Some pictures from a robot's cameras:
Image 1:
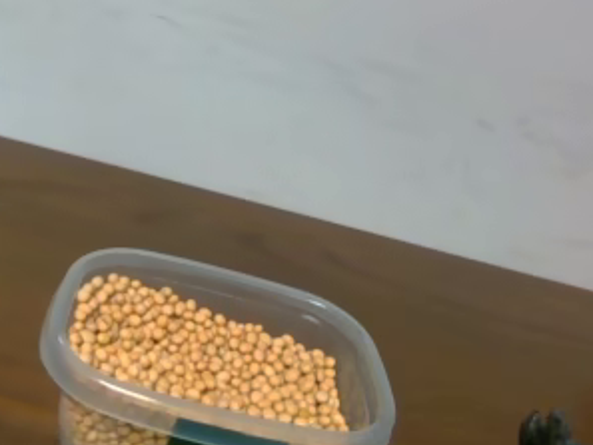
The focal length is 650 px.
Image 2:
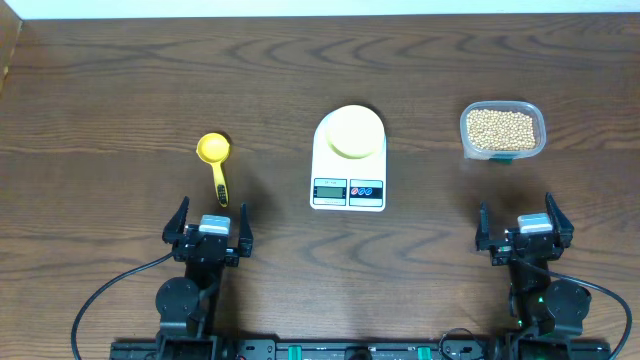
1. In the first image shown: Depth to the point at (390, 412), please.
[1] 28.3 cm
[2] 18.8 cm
[1] 28.3 cm
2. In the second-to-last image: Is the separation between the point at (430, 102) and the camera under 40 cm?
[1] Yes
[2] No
[2] No
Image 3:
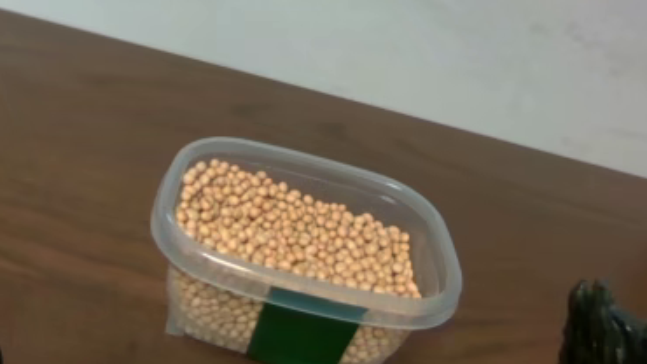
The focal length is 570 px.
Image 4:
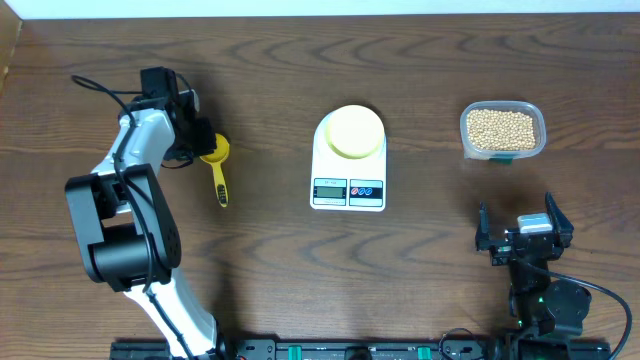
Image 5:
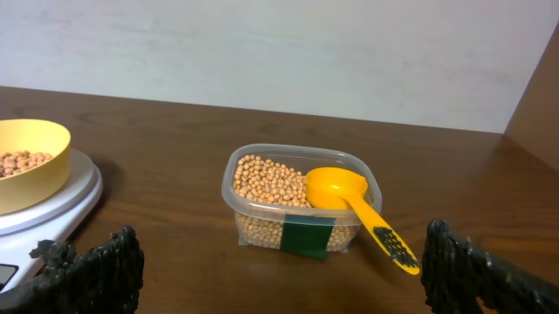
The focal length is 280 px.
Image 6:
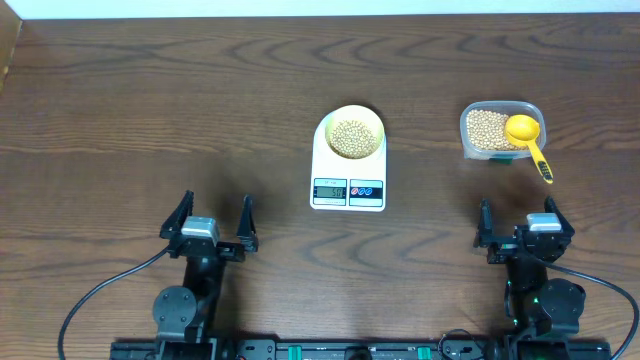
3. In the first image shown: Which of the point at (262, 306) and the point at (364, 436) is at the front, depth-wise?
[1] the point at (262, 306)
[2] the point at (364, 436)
[2] the point at (364, 436)
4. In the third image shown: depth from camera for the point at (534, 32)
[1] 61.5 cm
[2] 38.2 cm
[1] 61.5 cm
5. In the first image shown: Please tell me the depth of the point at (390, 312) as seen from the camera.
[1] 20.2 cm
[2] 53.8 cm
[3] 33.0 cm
[2] 53.8 cm
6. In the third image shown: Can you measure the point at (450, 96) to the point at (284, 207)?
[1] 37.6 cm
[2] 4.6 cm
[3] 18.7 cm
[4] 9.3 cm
[1] 37.6 cm
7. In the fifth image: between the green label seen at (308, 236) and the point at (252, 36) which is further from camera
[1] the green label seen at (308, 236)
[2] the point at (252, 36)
[2] the point at (252, 36)
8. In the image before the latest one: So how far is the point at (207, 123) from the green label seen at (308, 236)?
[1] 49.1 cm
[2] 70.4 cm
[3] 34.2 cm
[3] 34.2 cm
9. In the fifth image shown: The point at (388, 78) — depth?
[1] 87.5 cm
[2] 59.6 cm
[2] 59.6 cm
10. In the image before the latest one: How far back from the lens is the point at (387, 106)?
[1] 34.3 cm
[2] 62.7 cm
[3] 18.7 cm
[2] 62.7 cm
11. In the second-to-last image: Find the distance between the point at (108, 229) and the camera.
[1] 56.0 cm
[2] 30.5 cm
[2] 30.5 cm
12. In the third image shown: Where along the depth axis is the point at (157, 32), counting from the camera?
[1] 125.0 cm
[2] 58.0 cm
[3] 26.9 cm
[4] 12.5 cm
[2] 58.0 cm
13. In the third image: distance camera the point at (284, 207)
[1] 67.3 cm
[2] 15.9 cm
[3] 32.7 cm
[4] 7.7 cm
[3] 32.7 cm
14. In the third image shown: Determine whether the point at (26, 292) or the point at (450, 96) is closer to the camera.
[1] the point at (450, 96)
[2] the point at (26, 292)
[2] the point at (26, 292)
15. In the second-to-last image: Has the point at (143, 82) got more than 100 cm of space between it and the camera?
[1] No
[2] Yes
[1] No
